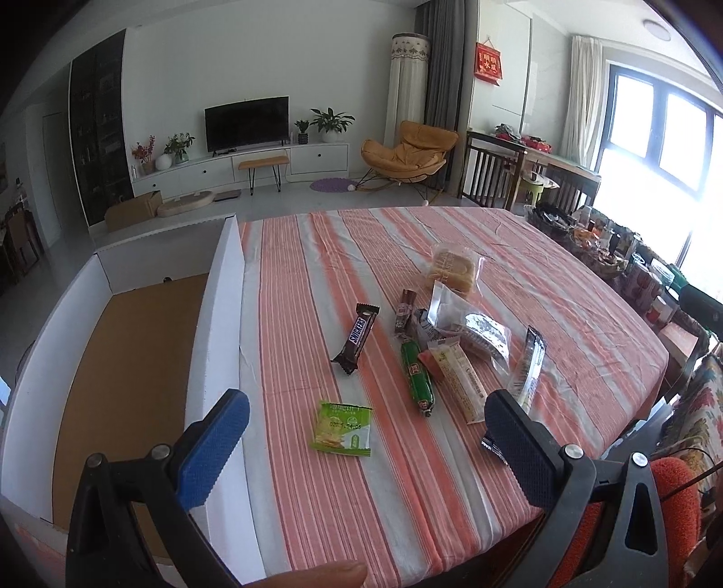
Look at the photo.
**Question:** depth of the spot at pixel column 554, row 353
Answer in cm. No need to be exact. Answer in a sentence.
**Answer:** The distance from the camera to the spot at pixel column 554, row 353 is 34 cm.

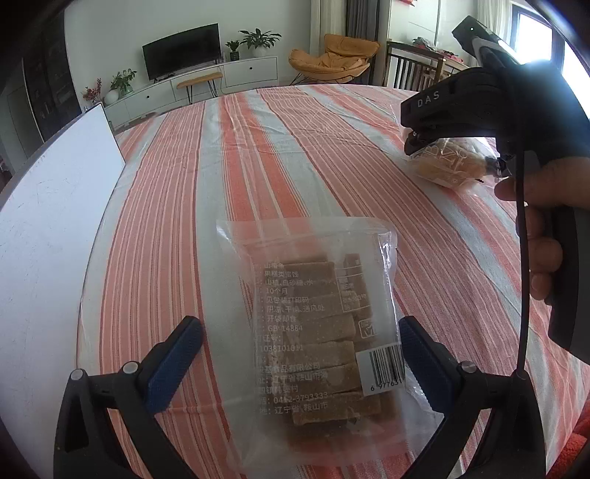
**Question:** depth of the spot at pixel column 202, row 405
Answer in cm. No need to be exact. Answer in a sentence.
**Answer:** The distance from the camera to the spot at pixel column 202, row 405 is 9 cm.

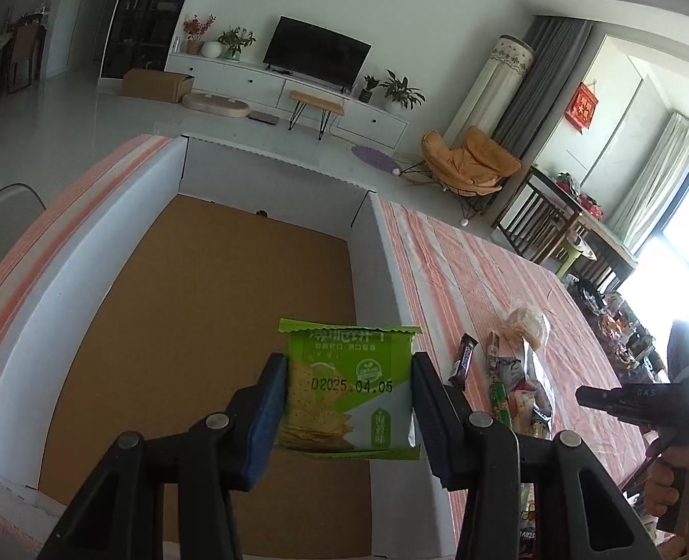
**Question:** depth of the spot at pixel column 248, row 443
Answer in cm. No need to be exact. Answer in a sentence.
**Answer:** The distance from the camera to the spot at pixel column 248, row 443 is 7 cm.

